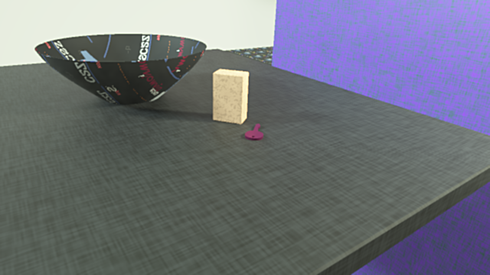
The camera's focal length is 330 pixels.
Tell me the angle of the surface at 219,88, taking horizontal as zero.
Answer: ~90°.
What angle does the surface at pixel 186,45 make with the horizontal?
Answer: ~57°.
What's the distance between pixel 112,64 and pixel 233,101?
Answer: ~16.3 cm.
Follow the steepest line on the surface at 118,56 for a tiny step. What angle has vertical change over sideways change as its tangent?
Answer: ~46°.
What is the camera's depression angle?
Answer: ~25°.
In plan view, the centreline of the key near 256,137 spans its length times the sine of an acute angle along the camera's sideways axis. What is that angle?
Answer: ~10°.
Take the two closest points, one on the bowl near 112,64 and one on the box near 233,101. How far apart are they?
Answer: ~4.7 cm.
